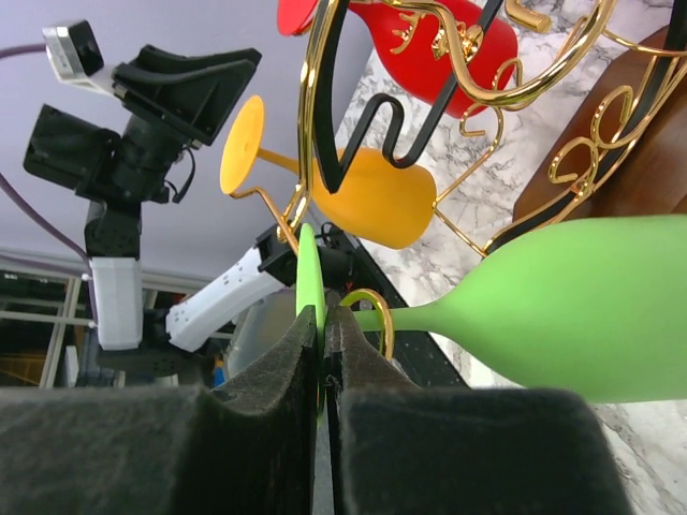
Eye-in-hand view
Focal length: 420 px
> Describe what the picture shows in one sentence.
A dark gripper holds a green goblet-shaped glass by a gold and black scrolled metal rack, with red and yellow glasses nearby, a marble-patterned surface beneath and another robot arm in the background.
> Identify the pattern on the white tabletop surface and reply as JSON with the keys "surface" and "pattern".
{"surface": "white tabletop", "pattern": "gray marble veining"}
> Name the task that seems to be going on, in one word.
Hanging
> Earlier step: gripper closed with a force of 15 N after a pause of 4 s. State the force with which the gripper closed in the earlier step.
15 N
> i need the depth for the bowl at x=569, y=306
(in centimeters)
15.6 centimeters
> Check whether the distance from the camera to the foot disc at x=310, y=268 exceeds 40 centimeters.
no
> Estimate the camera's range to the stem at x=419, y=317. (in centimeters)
17.5 centimeters
